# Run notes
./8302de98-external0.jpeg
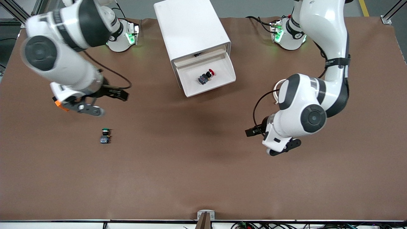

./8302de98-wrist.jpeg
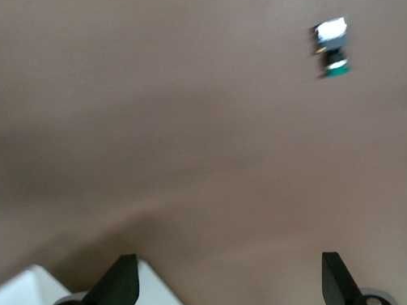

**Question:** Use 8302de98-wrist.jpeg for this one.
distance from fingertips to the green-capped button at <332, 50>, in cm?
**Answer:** 37.2 cm

